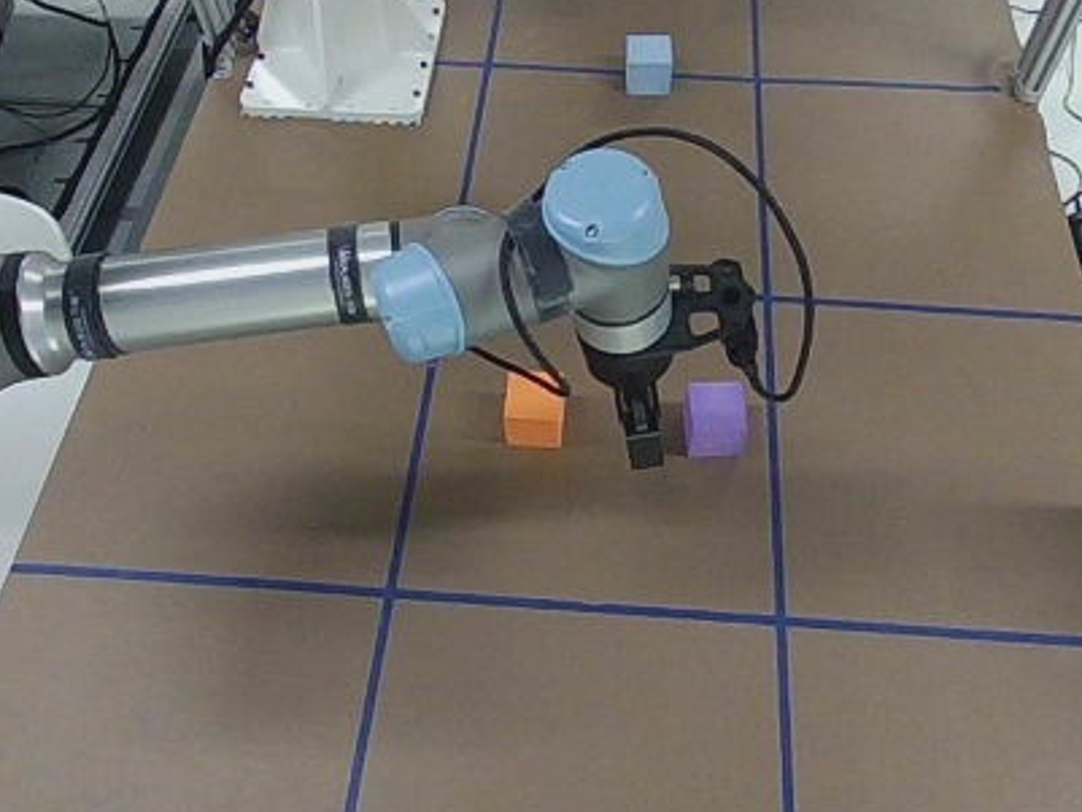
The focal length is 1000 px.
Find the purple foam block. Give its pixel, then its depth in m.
(716, 411), 1.073 m
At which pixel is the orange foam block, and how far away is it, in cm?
(532, 414), 107.0 cm
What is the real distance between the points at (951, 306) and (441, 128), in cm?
72.0
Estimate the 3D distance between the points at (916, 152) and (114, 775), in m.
1.197
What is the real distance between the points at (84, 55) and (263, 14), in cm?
140.7
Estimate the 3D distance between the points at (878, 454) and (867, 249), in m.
0.294
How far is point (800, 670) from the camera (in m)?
0.977
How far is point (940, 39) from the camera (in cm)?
151.4
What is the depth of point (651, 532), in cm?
105.8
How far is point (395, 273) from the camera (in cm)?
62.8
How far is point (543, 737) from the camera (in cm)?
93.9
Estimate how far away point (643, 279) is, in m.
0.652
